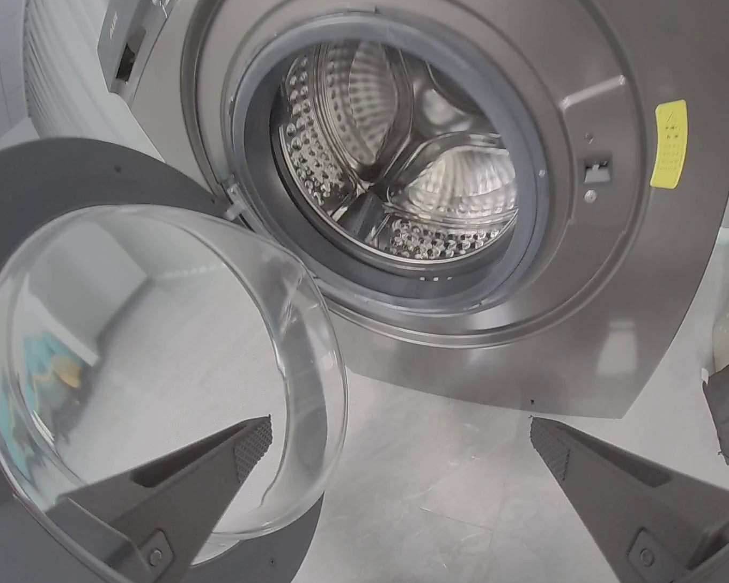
**Question:** What's the distance to point x=455, y=343 from the camera position?
**Answer:** 36.5 cm

**Question:** Where along the depth axis is point x=285, y=158, counting from the camera?
**Answer:** 33.1 cm

**Question:** Distance from point x=285, y=158 to point x=499, y=296?
**Answer:** 30.3 cm

